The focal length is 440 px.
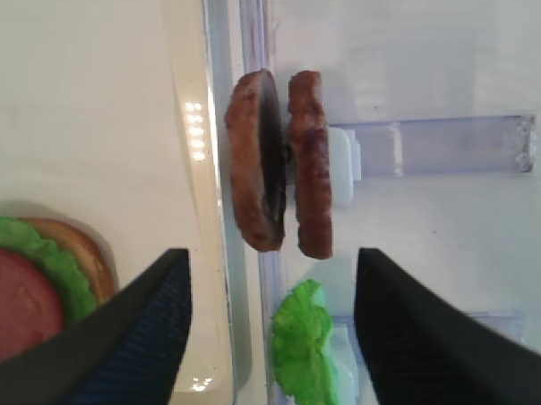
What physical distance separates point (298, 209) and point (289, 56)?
0.114 m

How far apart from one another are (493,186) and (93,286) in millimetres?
252

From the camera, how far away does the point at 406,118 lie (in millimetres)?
259

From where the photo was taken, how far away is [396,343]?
3.56 inches

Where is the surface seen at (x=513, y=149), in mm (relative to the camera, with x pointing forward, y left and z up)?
(259, -144, 31)

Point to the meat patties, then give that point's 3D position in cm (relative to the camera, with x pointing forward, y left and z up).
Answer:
(280,165), at (20.8, -0.5, 1.8)

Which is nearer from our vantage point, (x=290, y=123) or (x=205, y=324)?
(x=290, y=123)

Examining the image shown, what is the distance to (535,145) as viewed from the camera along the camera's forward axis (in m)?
0.258

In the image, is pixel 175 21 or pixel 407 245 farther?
pixel 407 245

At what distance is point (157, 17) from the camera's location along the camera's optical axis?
0.828 ft

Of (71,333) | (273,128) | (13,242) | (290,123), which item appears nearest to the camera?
(71,333)

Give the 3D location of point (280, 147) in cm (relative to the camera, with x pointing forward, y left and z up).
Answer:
(21.1, -0.5, 2.7)

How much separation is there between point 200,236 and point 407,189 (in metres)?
0.134

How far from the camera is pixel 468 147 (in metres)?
0.260

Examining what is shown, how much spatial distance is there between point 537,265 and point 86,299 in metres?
0.280

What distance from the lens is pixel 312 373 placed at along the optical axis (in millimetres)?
271

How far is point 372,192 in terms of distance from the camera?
0.889ft

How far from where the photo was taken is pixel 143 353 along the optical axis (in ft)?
0.273
